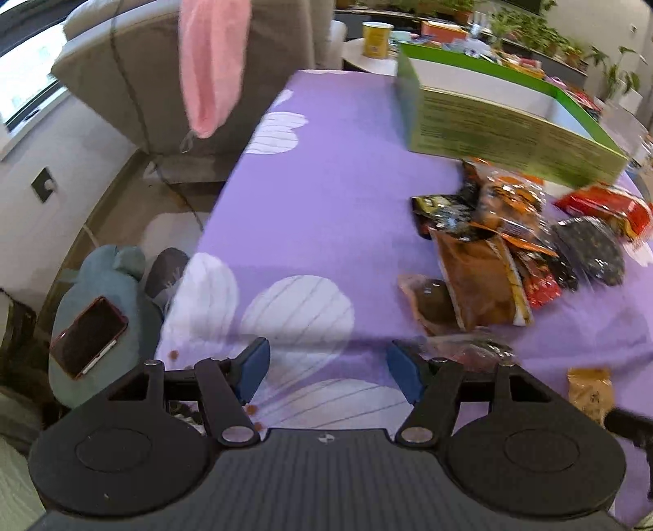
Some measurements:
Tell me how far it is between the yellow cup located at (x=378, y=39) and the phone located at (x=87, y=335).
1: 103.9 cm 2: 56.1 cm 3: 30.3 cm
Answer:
1: 103.9 cm
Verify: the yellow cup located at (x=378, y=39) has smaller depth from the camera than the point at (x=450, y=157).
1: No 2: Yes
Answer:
1: No
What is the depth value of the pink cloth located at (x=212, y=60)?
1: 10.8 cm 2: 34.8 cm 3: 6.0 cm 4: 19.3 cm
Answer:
2: 34.8 cm
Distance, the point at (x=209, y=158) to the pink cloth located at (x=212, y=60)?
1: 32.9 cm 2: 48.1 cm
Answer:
2: 48.1 cm
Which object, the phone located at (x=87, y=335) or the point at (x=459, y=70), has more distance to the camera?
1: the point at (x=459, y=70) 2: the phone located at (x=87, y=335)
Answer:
2: the phone located at (x=87, y=335)
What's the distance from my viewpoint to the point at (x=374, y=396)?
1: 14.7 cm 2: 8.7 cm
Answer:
1: 14.7 cm
